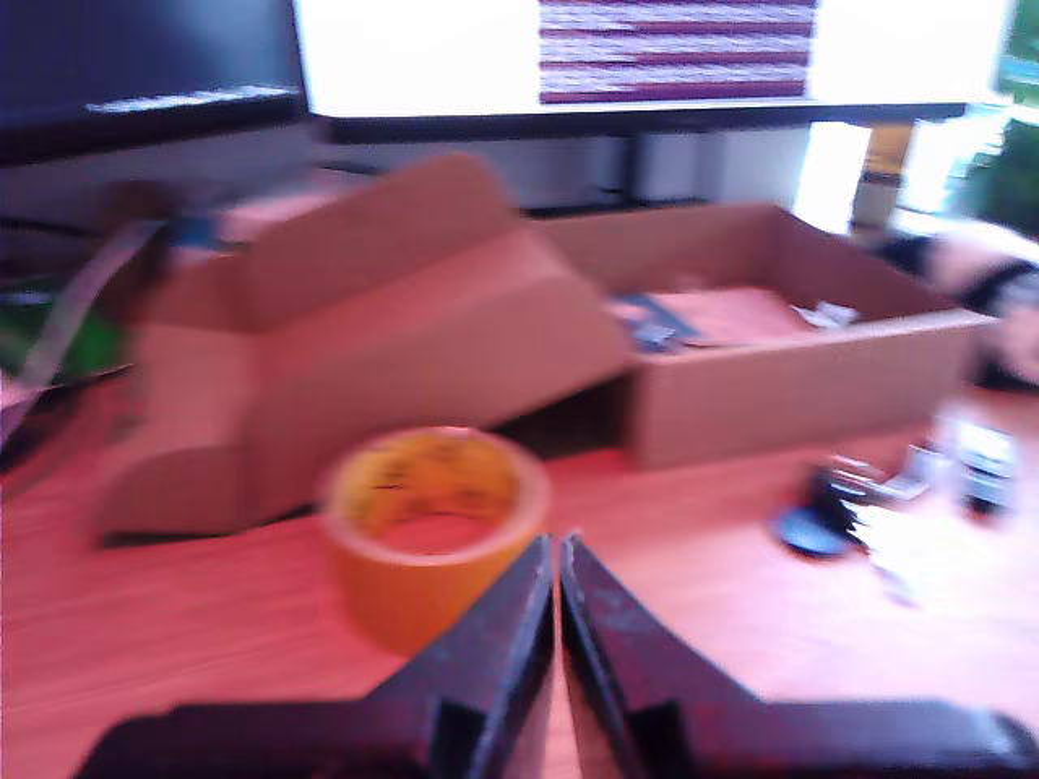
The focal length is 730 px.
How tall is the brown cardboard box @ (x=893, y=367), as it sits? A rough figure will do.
As it sits, the brown cardboard box @ (x=893, y=367) is 3 inches tall.
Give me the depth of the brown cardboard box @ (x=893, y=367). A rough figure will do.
The image puts the brown cardboard box @ (x=893, y=367) at a depth of 16 inches.
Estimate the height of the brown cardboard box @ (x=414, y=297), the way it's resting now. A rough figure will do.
As it sits, the brown cardboard box @ (x=414, y=297) is 4 inches tall.
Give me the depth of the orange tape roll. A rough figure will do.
The camera depth at the orange tape roll is 14 inches.
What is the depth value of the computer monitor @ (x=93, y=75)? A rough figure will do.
The depth of the computer monitor @ (x=93, y=75) is 16 inches.
